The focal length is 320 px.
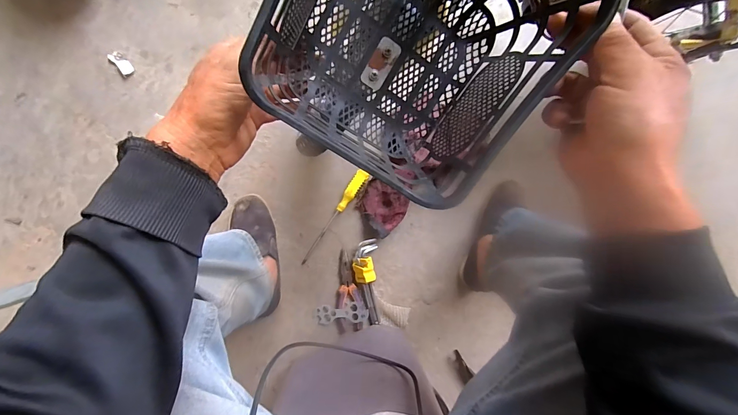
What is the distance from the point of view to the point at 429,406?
478 mm

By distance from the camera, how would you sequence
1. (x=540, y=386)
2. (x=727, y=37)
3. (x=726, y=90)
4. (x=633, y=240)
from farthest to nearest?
1. (x=726, y=90)
2. (x=727, y=37)
3. (x=540, y=386)
4. (x=633, y=240)

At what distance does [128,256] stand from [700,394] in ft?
1.158

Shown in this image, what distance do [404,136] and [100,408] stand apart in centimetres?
31.6

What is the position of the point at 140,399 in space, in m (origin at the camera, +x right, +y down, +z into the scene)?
(-0.147, 0.123, 0.204)

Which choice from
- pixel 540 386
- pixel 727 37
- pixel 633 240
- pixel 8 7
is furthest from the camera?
pixel 8 7

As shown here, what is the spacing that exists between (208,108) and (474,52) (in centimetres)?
25.4

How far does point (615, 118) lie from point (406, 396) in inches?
16.58

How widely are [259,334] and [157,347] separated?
0.565 m

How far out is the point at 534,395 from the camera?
28.6 centimetres

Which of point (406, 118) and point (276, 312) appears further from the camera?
point (276, 312)

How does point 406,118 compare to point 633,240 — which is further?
point 406,118

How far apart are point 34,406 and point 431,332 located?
27.72 inches

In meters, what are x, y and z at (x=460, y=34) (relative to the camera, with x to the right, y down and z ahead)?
(0.091, -0.172, 0.316)

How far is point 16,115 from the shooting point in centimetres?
67.6

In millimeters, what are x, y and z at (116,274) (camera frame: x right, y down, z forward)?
(-158, 42, 199)

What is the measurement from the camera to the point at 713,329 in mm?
171

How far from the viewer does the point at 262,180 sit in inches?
28.25

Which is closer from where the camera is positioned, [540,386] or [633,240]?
[633,240]

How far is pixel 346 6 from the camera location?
0.970 ft

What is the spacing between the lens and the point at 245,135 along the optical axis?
0.268 m

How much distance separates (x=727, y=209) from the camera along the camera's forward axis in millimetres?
780

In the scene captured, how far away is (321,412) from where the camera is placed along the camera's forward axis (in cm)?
47.3
